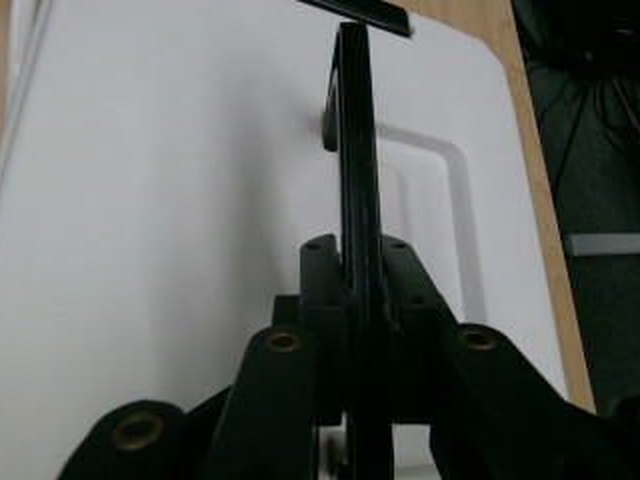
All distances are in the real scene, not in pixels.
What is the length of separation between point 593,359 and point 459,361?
1512 mm

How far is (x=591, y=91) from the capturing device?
5.021 feet

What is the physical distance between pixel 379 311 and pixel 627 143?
6.122 ft

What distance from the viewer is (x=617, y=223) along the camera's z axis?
1.46m

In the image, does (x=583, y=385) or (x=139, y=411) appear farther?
(x=583, y=385)

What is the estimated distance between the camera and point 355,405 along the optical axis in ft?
0.26

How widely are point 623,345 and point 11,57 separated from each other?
1651 mm

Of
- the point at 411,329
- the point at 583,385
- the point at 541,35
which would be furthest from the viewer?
the point at 541,35

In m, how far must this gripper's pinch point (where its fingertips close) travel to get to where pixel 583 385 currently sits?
0.39

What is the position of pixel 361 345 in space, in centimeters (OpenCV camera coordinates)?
(0.8, 2.0, 8.4)

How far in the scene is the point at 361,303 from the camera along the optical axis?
0.09 meters

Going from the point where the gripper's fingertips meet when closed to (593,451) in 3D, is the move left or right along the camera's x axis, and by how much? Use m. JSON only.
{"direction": "right", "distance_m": 0.023}

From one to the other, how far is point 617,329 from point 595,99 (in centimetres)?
79.6

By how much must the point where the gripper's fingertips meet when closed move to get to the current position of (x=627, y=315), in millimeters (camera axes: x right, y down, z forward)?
(980, 235, 1288)

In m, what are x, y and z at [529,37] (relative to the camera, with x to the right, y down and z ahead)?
(0.714, -0.694, 1.484)

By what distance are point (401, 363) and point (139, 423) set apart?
0.04 m

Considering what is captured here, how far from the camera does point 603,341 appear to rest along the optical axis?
4.380 ft

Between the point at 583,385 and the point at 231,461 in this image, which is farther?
the point at 583,385

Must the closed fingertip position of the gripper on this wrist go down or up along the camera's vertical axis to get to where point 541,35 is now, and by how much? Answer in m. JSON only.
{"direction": "up", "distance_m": 0.716}

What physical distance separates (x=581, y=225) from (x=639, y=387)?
538mm

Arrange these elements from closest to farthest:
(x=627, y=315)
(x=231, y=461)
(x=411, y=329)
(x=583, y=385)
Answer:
(x=231, y=461) < (x=411, y=329) < (x=583, y=385) < (x=627, y=315)

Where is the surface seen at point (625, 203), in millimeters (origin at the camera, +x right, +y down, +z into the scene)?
(1051, -127, 1499)

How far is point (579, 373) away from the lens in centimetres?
39.8

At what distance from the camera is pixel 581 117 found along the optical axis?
148.8 cm

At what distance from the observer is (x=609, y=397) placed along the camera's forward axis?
1.31 metres

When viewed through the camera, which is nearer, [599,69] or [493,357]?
[493,357]

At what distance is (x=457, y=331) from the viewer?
0.07 m
